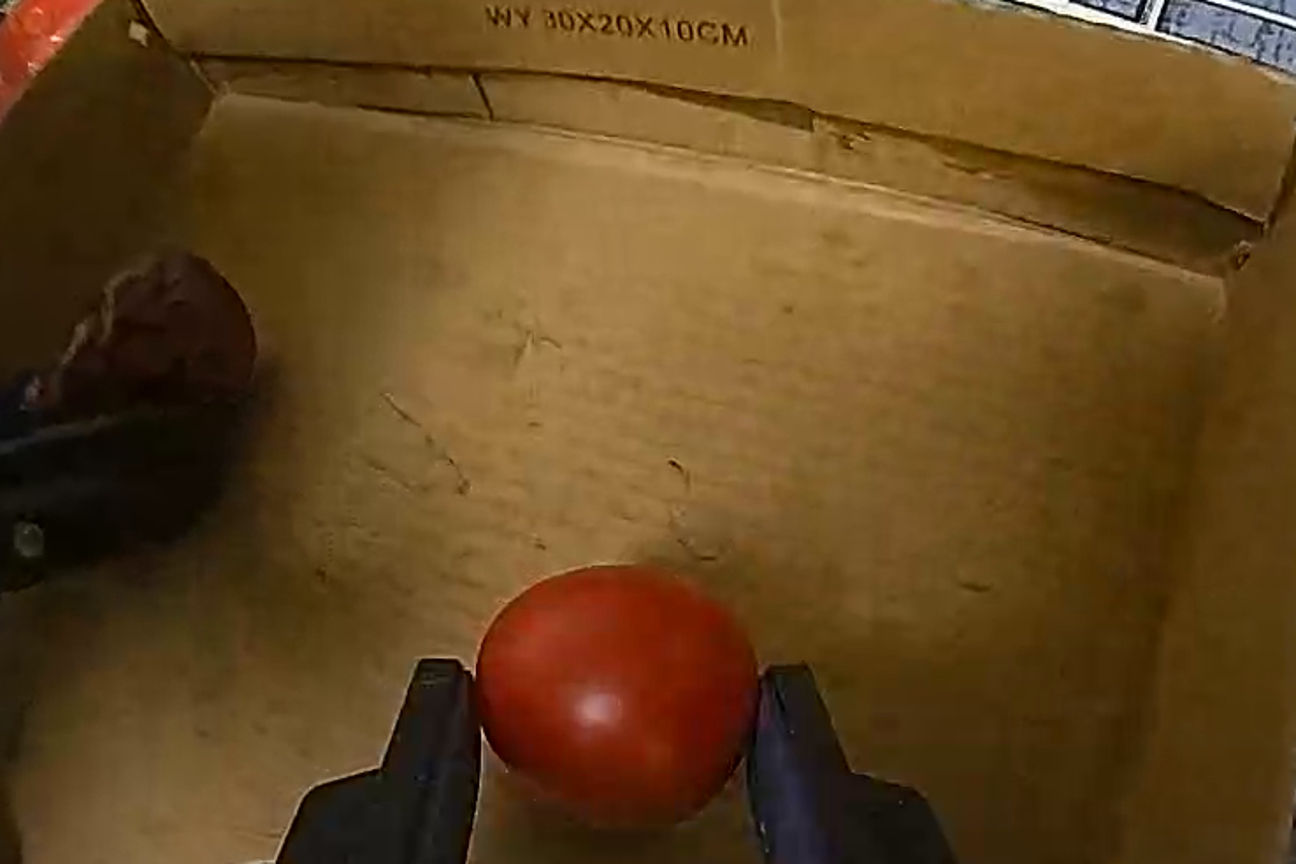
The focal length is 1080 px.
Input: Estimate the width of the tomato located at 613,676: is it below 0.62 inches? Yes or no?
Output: No.
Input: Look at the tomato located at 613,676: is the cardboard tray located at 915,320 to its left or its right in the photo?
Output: Right.
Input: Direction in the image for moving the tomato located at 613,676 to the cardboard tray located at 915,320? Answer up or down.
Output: Up.
